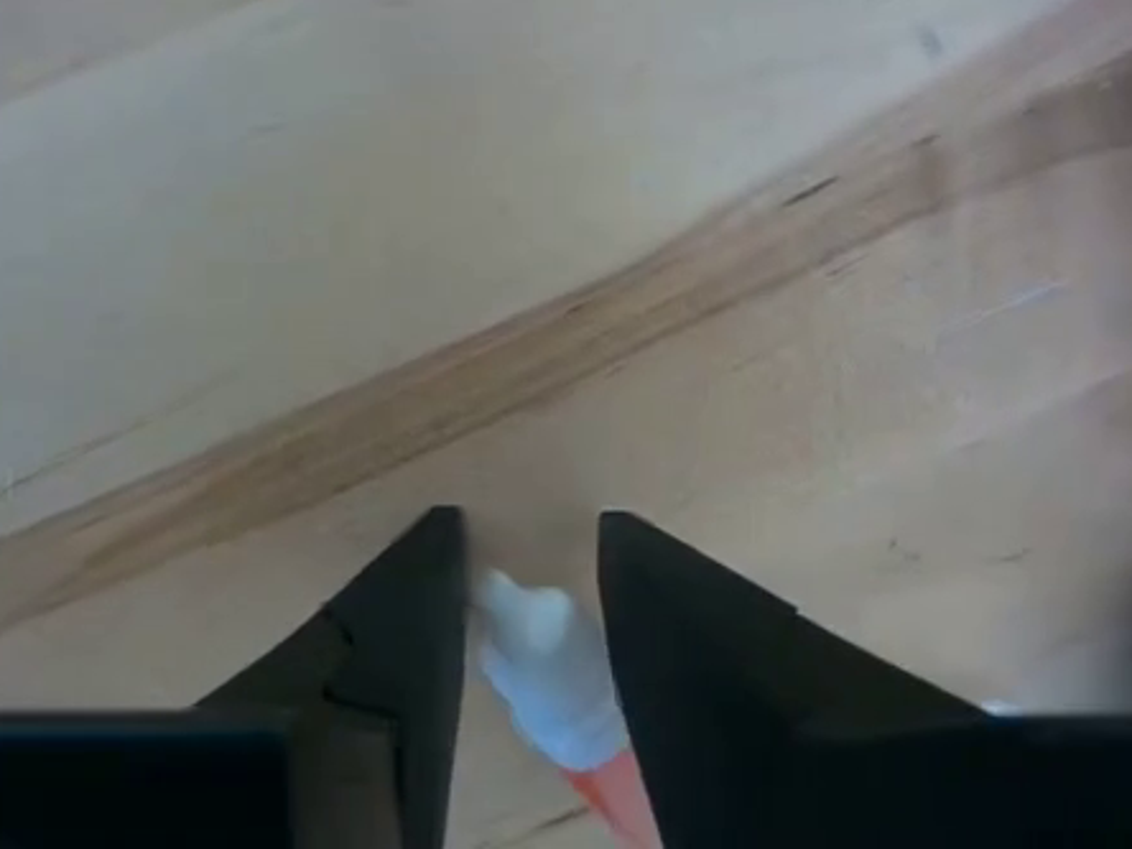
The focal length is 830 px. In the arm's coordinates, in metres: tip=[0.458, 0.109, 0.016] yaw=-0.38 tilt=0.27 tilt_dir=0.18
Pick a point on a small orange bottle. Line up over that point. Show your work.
Small orange bottle: pixel (546, 694)
Going straight down, the gripper lands at: (535, 541)
Gap right in the image ≈ -0.001 m
Gap up in the image ≈ -0.017 m
Image right, in the arm's axes = (cos(yaw), sin(yaw)) = (cos(-0.38), sin(-0.38)) = (0.929, -0.371)
Image up, in the arm's axes = (-sin(yaw), cos(yaw)) = (0.371, 0.929)
Move = gap right * image right + gap up * image up = -0.001 * (0.929, -0.371) + (-0.017) * (0.371, 0.929) = (-0.007, -0.015) m
New position = tip + move = (0.458, 0.109) + (-0.007, -0.015) = (0.451, 0.094) m
Distance to move = sqrt((-0.007)^2 + (-0.015)^2) = 0.017 m
Lined up to begin with (within 0.02 m)? 0.017 < 0.02, so yes
